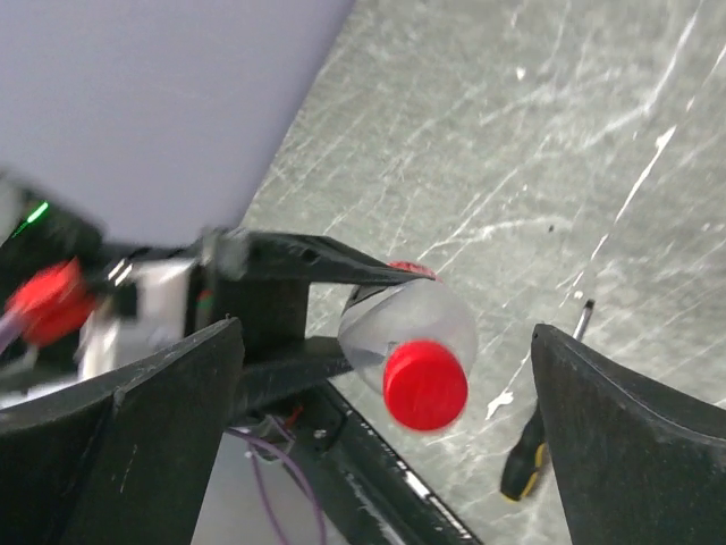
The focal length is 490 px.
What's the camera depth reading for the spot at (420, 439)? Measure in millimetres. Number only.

536

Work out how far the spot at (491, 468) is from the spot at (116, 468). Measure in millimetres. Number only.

456

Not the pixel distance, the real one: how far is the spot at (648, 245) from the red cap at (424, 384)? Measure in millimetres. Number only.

352

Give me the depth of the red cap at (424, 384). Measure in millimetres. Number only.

173

